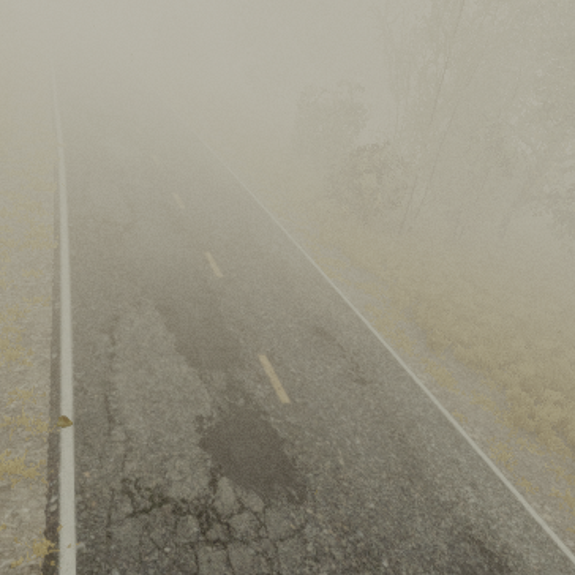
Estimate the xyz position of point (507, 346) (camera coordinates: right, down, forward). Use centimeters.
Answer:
(596, 165, 1364)

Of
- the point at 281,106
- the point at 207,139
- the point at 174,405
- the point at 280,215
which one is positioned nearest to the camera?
the point at 174,405

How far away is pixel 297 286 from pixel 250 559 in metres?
8.74

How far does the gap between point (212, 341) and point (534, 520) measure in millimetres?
6593

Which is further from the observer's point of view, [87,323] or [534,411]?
[534,411]

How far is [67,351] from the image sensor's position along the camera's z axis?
8813 millimetres

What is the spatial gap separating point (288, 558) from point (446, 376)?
7097 millimetres

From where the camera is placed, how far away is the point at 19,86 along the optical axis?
2870 cm

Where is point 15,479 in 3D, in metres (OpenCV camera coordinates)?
(-3.48, 2.46, 6.20)

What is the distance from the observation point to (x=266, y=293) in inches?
509

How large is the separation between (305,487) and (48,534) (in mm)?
3461

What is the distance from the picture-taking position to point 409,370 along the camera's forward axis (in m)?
11.6

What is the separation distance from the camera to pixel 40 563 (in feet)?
17.5

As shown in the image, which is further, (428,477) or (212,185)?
(212,185)

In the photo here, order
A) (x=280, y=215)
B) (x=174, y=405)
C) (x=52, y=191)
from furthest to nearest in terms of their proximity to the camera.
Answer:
(x=280, y=215) → (x=52, y=191) → (x=174, y=405)

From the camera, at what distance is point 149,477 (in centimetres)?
669

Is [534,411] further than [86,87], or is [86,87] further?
[86,87]

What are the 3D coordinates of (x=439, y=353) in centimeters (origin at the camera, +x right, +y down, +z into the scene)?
(395, 174, 1304)

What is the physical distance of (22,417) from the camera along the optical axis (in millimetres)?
7171

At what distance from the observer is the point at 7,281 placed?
10.6m
